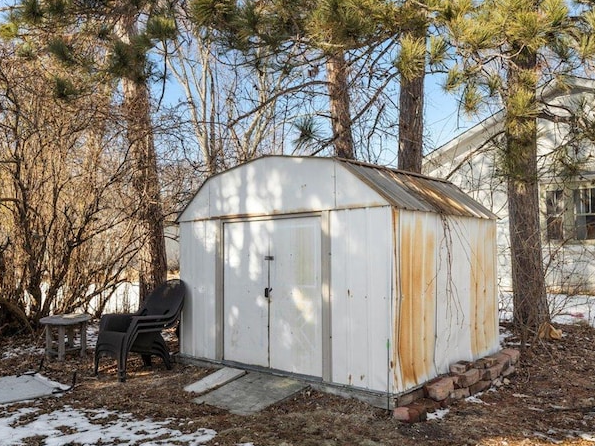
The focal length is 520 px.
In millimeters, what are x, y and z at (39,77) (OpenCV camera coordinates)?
(-3608, -2036, 7334)

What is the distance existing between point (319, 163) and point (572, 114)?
109 inches

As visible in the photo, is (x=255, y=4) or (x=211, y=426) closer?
(x=211, y=426)

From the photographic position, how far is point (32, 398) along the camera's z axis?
494 cm

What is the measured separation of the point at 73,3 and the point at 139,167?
3.17m

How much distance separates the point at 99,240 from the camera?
27.2ft

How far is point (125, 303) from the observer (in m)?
9.52

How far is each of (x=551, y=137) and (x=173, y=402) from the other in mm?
10464

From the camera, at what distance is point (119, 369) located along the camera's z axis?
5.43 m

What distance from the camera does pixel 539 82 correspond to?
5936 millimetres

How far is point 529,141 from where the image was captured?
213 inches

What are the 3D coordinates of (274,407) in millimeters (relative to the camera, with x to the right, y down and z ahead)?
(-200, 1610, 4546)

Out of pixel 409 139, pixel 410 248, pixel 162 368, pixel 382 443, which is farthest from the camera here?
pixel 409 139

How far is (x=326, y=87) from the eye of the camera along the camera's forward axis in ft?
27.7

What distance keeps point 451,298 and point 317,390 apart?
1.59 m

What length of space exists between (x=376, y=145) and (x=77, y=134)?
4.60 meters

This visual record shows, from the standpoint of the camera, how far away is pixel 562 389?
5183 mm

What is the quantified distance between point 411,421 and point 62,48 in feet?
16.3

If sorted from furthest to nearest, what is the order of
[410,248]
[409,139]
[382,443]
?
1. [409,139]
2. [410,248]
3. [382,443]

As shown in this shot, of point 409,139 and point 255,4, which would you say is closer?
point 255,4

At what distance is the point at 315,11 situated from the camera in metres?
4.69

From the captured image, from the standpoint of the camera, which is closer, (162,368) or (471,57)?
(471,57)

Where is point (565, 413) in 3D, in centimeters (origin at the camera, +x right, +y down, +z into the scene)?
(231, 164, 445)
